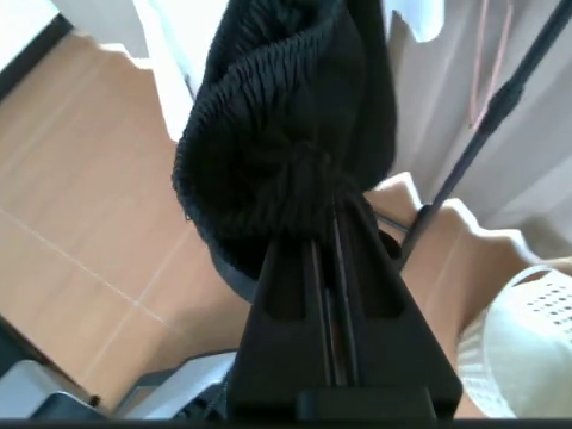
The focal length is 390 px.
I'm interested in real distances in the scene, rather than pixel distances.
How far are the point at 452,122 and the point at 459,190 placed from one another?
1.251 ft

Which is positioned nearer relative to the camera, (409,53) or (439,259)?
(409,53)

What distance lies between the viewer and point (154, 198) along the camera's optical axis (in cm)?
147.6

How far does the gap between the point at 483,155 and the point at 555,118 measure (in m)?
0.258

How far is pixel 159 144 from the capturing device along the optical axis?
1570 mm

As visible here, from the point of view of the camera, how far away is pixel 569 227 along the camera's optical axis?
1.046 meters

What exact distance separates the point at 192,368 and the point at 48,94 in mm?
1437

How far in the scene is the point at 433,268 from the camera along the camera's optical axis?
127.9 centimetres

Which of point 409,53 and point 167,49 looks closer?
point 167,49

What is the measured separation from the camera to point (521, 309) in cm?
114.6

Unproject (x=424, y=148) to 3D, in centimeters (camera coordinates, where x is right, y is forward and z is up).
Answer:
(42.6, 118.6, 20.3)

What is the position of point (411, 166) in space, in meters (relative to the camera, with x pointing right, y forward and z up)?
(0.433, 1.333, 0.166)

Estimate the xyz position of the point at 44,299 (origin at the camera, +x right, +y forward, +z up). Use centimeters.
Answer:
(-83.9, 135.7, -29.6)

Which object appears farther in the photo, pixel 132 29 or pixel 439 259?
pixel 132 29

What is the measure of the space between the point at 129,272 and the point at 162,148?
0.507m

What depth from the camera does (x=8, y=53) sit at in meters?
1.691

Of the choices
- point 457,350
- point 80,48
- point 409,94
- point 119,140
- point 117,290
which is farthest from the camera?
point 80,48

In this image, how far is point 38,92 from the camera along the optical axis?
1.733 metres

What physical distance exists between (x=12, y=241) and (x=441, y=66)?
1554 millimetres

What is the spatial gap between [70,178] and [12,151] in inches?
12.48

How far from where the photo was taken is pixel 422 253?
1.302m

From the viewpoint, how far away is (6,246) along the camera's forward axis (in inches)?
57.13

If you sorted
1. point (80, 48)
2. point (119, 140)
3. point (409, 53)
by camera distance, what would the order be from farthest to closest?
point (80, 48)
point (119, 140)
point (409, 53)
